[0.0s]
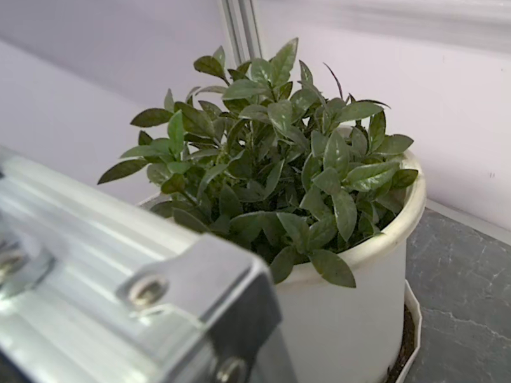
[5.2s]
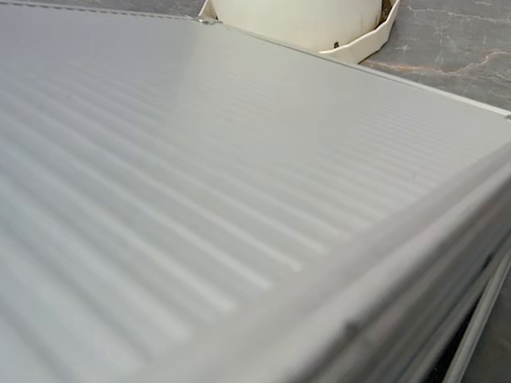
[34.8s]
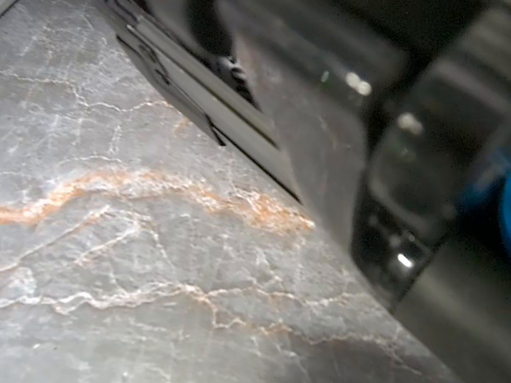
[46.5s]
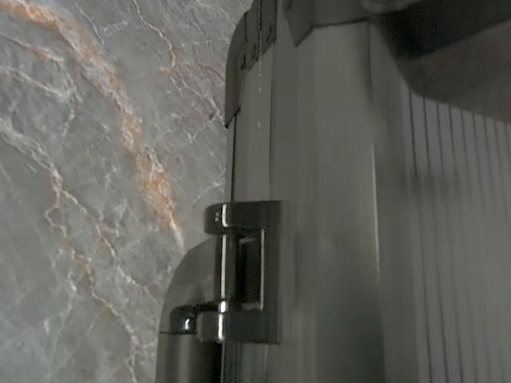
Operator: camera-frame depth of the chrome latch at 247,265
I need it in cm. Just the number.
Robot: 11.8
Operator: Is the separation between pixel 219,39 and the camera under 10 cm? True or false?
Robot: False.
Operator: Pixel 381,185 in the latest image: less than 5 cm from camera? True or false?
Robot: False.
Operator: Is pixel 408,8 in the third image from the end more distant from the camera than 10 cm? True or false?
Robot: True.
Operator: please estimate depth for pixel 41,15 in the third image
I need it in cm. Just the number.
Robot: 19.6
